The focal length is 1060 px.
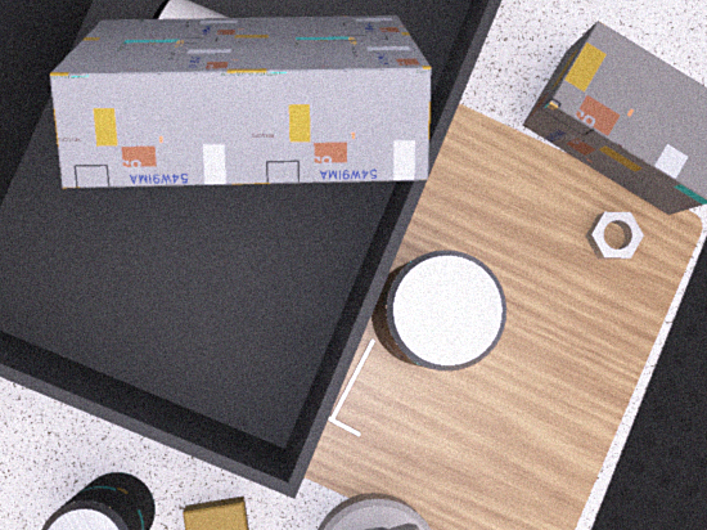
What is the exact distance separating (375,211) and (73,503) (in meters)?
0.29

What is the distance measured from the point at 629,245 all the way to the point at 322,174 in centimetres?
30.2

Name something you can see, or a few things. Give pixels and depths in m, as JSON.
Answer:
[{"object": "box", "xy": [639, 121], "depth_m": 0.693}, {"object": "can", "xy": [441, 311], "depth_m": 0.642}, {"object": "hex key", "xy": [347, 390], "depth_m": 0.741}]

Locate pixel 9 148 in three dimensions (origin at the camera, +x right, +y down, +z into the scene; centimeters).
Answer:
(-22.7, -7.7, 69.8)

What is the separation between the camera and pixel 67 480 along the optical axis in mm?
727

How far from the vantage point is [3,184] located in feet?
2.35

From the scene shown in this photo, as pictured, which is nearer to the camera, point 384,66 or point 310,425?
point 384,66

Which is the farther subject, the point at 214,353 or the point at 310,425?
the point at 214,353

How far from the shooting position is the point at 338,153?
0.53 m

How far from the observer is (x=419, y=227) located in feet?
2.48

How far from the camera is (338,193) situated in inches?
29.52

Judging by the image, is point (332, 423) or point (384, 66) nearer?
point (384, 66)

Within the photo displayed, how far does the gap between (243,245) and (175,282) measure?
0.05 m

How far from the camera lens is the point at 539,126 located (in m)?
0.75

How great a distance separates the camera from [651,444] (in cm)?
153.4

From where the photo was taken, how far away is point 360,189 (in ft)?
2.46

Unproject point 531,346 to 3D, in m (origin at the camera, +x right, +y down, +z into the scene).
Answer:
(0.127, 0.058, 0.757)

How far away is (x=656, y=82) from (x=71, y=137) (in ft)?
1.26
